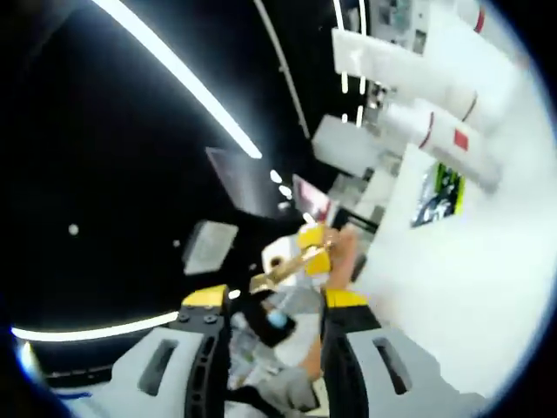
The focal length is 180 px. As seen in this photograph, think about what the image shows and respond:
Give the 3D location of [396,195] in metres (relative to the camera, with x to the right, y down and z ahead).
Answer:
(0.375, -0.040, 0.488)

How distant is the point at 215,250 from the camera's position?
10.522 feet

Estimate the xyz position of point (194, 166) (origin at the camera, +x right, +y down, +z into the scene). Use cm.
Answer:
(-118.5, -60.7, 246.9)

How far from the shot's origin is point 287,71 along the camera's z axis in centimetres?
256.0

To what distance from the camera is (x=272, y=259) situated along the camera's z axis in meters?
0.298

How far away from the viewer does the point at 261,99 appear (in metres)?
2.815

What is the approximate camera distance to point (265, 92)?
2.772 m

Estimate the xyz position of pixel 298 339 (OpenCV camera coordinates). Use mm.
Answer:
(115, 654, 754)

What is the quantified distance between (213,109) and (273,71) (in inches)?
65.21

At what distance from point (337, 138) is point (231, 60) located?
3229mm

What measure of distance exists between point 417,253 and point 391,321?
0.102 metres

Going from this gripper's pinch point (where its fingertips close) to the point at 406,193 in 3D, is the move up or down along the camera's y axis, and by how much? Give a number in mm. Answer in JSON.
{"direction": "up", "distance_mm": 92}

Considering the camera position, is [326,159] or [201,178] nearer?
[201,178]

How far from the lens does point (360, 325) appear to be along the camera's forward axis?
63 mm

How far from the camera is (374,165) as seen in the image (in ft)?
12.576

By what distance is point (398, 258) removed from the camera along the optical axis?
0.885 ft

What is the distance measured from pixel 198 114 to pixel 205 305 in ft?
8.487

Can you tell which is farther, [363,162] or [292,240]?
[363,162]

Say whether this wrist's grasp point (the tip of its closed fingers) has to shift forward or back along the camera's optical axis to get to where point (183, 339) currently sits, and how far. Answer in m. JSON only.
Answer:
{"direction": "back", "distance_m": 0.072}

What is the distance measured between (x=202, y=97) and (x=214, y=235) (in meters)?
2.180

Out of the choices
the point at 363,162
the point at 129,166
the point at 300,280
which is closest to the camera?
the point at 300,280

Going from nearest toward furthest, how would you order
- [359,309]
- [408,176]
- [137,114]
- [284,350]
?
[359,309]
[408,176]
[284,350]
[137,114]

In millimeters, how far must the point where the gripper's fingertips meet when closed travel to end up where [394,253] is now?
278

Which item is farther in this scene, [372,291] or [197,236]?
[197,236]

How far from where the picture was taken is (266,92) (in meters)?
2.805

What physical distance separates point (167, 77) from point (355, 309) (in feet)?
7.997

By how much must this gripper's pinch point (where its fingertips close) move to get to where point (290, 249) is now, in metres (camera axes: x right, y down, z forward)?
(0.012, 0.011, 0.167)
